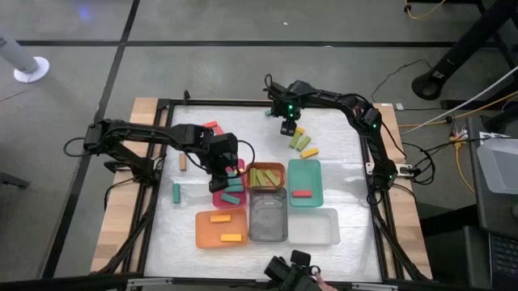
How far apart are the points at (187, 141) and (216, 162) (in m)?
0.140
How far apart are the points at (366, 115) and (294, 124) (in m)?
0.314
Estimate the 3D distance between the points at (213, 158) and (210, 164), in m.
0.024
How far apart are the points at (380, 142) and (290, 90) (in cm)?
34.3
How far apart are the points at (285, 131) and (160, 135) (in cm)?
48.8
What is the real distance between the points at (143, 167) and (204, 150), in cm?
31.8
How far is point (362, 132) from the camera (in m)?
0.783
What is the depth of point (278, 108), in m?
1.020
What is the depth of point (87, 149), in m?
0.678
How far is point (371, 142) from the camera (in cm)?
83.3
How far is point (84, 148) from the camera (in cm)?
68.5
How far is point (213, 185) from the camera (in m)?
0.779
